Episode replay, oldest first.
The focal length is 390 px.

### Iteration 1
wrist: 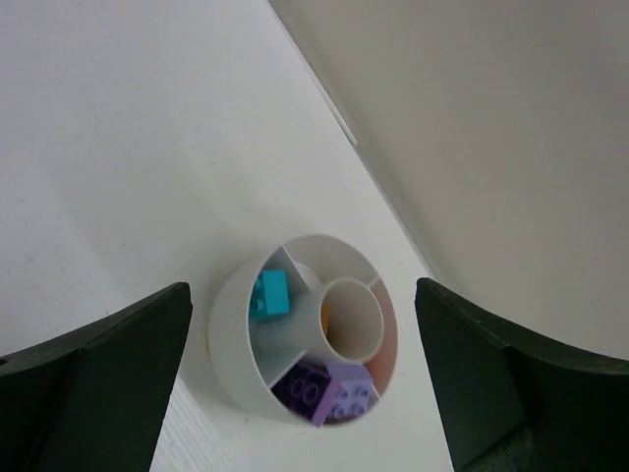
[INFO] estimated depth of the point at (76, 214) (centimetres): 30.2
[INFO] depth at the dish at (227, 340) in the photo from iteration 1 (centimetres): 28.0

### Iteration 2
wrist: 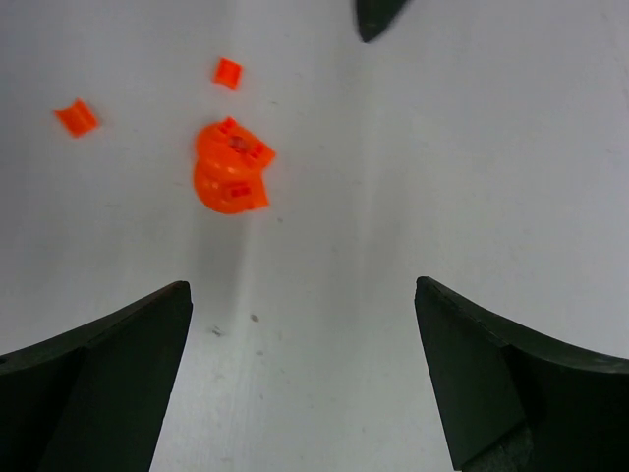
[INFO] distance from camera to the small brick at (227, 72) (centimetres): 26.0

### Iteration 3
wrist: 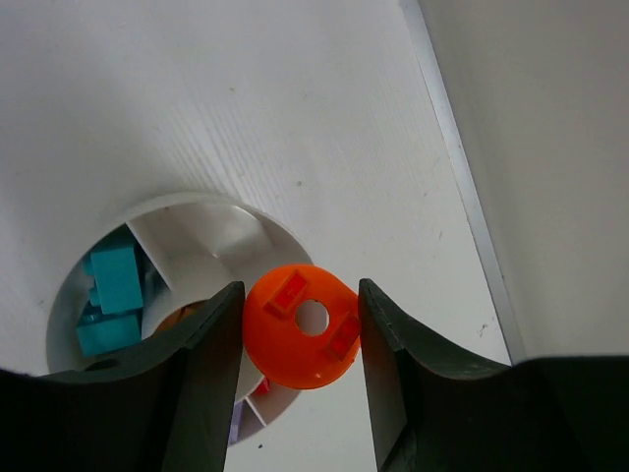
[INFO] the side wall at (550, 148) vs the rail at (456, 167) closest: side wall
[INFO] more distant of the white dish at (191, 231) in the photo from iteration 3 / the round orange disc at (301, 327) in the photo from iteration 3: white dish
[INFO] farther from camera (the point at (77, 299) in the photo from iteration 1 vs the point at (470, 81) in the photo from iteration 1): point at (470, 81) in the photo from iteration 1
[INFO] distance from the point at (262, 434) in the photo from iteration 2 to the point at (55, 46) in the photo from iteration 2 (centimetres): 27.4
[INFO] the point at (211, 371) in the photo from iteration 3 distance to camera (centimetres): 9.7
